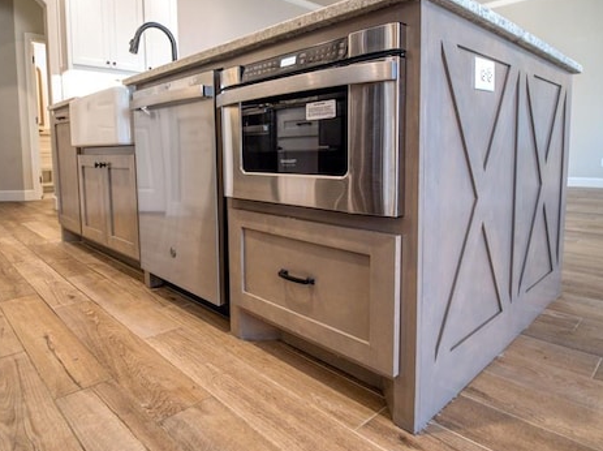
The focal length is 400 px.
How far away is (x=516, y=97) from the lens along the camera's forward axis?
48.6 inches

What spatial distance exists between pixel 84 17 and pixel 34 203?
241cm

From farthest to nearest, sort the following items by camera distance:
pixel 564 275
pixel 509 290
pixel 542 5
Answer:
pixel 542 5 → pixel 564 275 → pixel 509 290

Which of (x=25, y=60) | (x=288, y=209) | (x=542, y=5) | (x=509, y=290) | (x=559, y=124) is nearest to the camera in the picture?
(x=288, y=209)

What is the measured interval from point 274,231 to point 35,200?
5.12m

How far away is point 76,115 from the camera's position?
2129mm

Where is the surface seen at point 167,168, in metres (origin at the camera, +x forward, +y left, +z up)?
(1.54, 0.53, 0.23)

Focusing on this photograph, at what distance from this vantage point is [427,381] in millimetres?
948

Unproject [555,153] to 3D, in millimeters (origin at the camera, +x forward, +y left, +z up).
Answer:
(1595, -942, 277)

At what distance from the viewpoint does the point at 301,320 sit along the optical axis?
111 cm

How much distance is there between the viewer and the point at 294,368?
118cm

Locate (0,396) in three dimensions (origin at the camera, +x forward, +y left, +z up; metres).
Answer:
(0.98, 0.76, -0.43)

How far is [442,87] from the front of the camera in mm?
881

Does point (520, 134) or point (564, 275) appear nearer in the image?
point (520, 134)

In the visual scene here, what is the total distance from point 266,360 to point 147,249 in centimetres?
83

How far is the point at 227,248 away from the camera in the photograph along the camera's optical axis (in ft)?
4.52

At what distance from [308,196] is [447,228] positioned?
0.33m

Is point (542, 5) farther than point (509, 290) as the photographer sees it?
Yes

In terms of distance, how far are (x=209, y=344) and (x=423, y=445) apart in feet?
2.26

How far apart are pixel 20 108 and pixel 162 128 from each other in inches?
178

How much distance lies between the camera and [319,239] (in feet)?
3.34

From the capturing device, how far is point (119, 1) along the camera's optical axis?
3617mm

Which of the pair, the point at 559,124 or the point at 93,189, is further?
the point at 93,189
